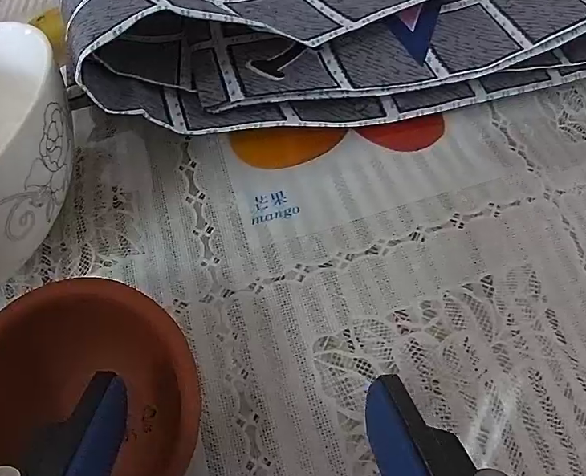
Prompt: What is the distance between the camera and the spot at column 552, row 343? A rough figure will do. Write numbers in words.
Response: thirteen centimetres

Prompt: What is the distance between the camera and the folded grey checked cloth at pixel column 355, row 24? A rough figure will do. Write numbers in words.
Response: eighteen centimetres

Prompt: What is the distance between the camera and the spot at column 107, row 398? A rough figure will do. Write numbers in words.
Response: ten centimetres

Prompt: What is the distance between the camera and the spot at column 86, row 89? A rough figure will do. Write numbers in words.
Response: thirteen centimetres

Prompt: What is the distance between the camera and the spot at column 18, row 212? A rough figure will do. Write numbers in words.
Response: twelve centimetres

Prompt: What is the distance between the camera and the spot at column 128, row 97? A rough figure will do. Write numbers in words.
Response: fifteen centimetres

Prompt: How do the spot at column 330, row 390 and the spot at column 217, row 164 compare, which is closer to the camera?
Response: the spot at column 330, row 390

